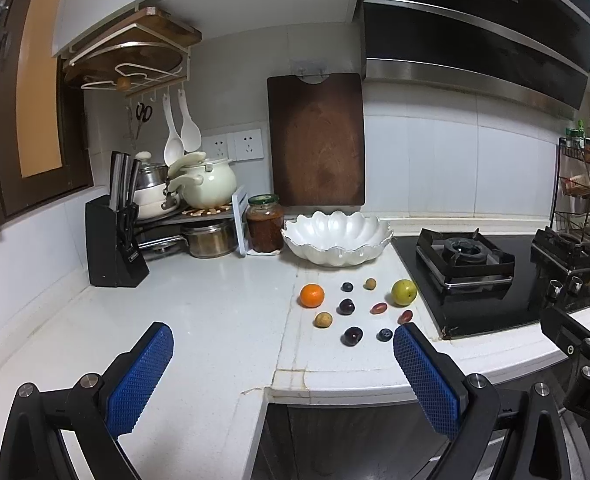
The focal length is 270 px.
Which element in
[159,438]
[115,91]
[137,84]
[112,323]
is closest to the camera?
[159,438]

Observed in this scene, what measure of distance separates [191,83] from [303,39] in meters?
0.372

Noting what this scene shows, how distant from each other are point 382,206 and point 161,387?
75.0 cm

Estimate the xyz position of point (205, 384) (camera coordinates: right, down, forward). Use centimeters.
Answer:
(-12.2, 19.8, 31.5)

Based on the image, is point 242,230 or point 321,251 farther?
point 242,230

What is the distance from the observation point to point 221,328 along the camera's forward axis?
17.05 inches

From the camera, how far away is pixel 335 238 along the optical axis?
2.519 ft

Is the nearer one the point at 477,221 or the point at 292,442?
the point at 292,442

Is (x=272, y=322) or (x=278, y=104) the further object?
(x=278, y=104)

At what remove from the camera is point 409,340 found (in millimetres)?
96

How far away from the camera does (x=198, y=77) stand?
0.693 meters

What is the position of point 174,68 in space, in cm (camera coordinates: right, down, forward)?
(-32.6, -47.8, 57.4)

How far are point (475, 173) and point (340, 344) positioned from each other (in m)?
0.734

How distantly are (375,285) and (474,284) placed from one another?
231mm

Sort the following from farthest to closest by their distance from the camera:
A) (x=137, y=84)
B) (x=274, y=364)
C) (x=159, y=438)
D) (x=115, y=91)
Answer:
1. (x=115, y=91)
2. (x=137, y=84)
3. (x=274, y=364)
4. (x=159, y=438)

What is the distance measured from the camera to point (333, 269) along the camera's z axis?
24.23 inches

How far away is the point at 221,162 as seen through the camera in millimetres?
684

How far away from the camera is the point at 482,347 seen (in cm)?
32.3

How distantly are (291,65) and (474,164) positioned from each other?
2.133 feet

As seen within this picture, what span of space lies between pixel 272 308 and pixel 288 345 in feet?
0.351

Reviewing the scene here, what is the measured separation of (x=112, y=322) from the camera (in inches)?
17.32

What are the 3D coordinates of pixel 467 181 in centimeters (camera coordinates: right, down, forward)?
(57.0, -19.6, 73.6)

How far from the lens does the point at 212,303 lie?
508 millimetres
